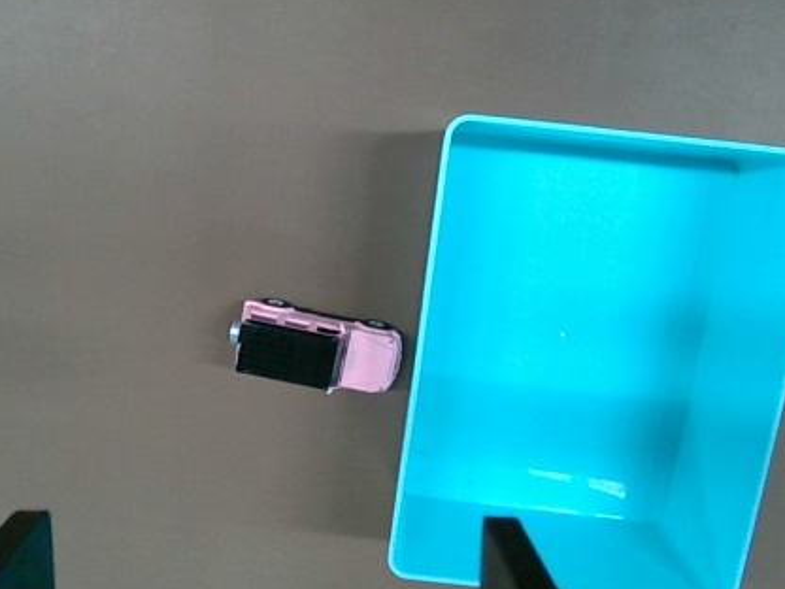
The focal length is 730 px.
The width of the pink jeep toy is 0.050 m.
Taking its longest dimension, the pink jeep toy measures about 0.123 m.
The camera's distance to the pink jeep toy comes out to 0.511 m.
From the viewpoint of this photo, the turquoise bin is 0.533 m away.
